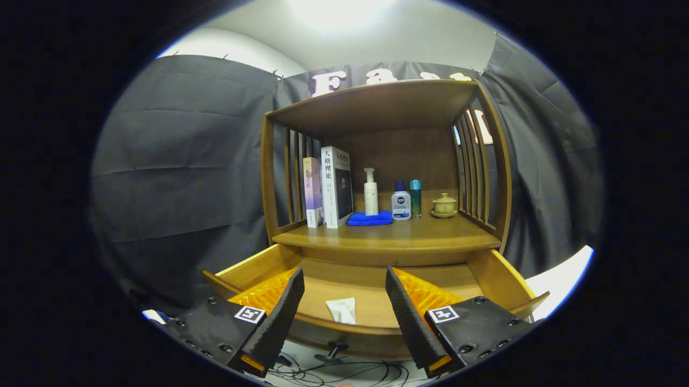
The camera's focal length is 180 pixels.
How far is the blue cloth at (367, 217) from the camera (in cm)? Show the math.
True size ~ 12.9 cm
Endpoints: (349, 219), (392, 216)
Size in pixels = sqrt((392 - 349)**2 + (219 - 216)**2) = 43 px
Distance from the camera = focal length * true size / size in pixels = 180 * 12.9 / 43 = 54.0 cm
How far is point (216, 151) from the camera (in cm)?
74.2
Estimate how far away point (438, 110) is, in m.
0.408
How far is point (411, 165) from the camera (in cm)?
61.8
